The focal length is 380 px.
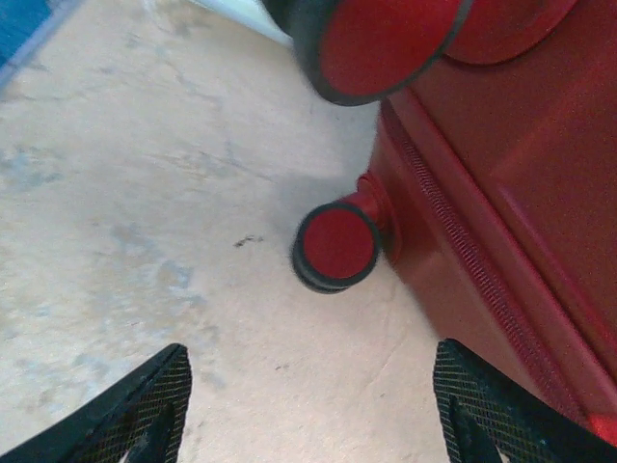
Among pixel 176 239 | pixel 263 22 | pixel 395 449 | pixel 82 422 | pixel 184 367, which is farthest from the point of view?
pixel 263 22

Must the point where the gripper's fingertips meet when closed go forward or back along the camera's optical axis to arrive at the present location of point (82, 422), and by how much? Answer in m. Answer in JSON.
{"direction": "back", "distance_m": 0.037}

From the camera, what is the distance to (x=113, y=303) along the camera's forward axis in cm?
26.4

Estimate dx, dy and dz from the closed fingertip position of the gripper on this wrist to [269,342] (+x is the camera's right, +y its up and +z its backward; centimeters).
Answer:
(-2.9, -4.4, -16.5)

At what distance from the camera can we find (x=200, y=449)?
23.3cm

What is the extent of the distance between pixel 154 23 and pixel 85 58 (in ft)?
0.246

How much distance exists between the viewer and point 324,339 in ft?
0.867

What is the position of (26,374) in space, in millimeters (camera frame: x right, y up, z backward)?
(-185, -93, -242)

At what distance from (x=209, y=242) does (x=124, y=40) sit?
0.231 m

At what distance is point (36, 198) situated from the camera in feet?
0.953

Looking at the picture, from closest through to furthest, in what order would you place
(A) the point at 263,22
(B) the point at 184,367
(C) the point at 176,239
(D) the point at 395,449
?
(B) the point at 184,367 < (D) the point at 395,449 < (C) the point at 176,239 < (A) the point at 263,22

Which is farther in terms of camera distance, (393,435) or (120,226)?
(120,226)

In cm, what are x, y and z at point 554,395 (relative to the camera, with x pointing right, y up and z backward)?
(10.2, -6.8, -15.6)

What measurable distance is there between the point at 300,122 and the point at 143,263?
0.177 meters

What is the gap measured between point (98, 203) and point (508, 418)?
1.014 feet

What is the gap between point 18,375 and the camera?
0.793 ft

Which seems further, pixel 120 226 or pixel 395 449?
pixel 120 226

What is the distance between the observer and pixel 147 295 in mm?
268

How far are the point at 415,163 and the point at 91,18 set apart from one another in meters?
0.365

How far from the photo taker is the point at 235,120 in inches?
13.05

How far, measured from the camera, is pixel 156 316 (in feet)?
0.860

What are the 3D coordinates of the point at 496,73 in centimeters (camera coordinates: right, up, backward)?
(7.4, 6.3, -14.8)

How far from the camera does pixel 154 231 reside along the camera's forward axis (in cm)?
28.7

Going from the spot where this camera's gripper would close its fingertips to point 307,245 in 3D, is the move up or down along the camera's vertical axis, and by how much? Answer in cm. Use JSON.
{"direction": "up", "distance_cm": 2.5}

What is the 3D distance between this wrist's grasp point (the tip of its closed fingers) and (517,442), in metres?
0.049

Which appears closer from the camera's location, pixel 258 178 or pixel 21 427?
pixel 21 427

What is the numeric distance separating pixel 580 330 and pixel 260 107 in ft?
0.946
